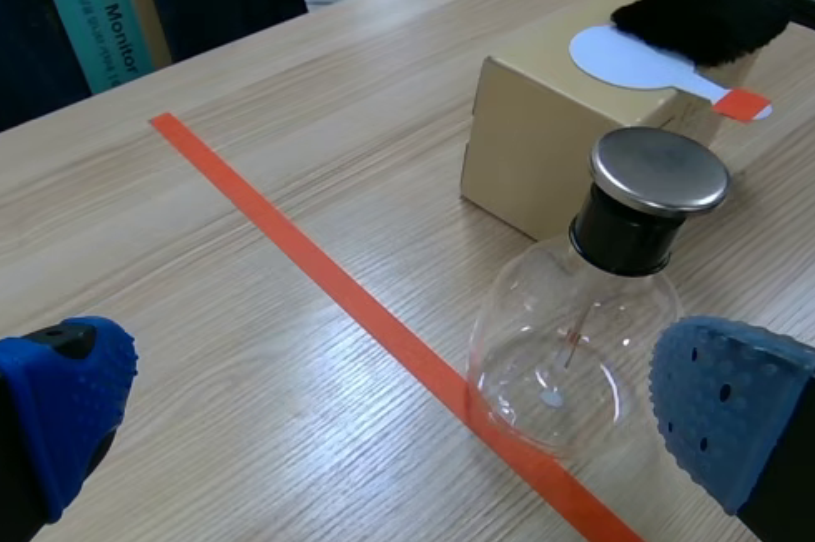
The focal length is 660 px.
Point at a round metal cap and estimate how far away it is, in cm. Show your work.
Location: (657, 172)
Edge pixels: (592, 152), (725, 193)
Size in the image = √((725 − 592)² + (193 − 152)²) = 139 px
Real size ≈ 4.6 cm
Depth = focal length × real size ÷ size in the image = 660 × 4.6 ÷ 139 = 21.8 cm
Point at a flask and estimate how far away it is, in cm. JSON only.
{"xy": [576, 313], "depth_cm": 27.6}
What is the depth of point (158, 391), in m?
0.352
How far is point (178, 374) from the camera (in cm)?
35.9
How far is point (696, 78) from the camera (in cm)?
35.3
